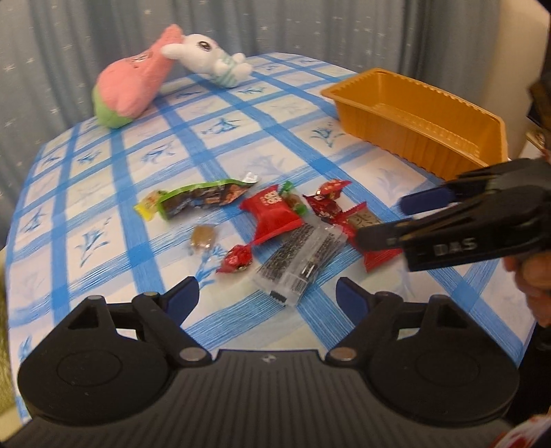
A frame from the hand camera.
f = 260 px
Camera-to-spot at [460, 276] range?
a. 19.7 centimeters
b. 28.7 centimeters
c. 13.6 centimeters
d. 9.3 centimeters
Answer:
a.
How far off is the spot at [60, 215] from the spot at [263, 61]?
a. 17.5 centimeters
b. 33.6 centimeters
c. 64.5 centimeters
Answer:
c.
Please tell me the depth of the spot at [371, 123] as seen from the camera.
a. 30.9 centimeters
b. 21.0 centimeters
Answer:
a.
